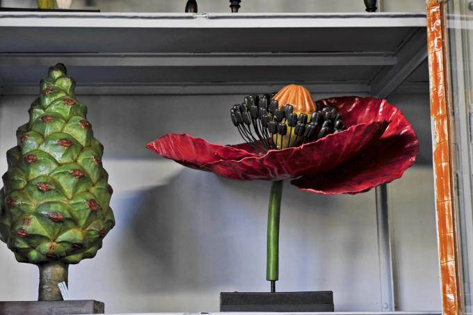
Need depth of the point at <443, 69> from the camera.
72.2 inches
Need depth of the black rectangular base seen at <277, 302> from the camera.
75.9 inches
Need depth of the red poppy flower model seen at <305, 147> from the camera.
73.7 inches
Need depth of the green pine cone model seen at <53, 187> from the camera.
75.4 inches
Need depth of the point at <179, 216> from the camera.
88.1 inches
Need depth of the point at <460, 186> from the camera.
70.5 inches
